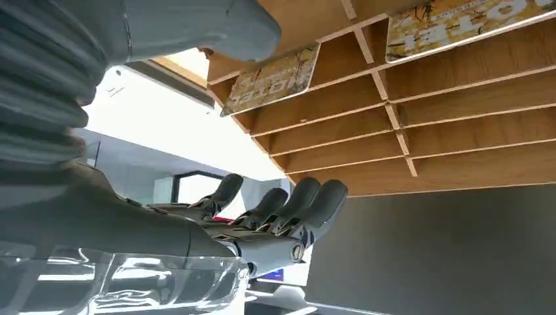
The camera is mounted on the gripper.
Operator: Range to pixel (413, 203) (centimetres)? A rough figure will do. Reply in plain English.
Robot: From the viewpoint of this photo, pixel (413, 203) is 27 centimetres away.
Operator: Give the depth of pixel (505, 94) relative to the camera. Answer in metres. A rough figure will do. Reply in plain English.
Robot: Pixel (505, 94) lies at roughly 0.16 metres from the camera.
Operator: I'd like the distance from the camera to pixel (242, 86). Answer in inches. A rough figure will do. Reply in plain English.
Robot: In this image, the depth of pixel (242, 86) is roughly 6 inches.
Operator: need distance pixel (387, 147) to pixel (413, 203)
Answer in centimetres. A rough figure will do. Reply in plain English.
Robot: The distance separating pixel (387, 147) and pixel (413, 203) is roughly 10 centimetres.
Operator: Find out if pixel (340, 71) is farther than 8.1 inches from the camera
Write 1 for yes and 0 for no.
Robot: 0
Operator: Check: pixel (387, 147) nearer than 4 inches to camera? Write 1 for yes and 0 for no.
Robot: 0
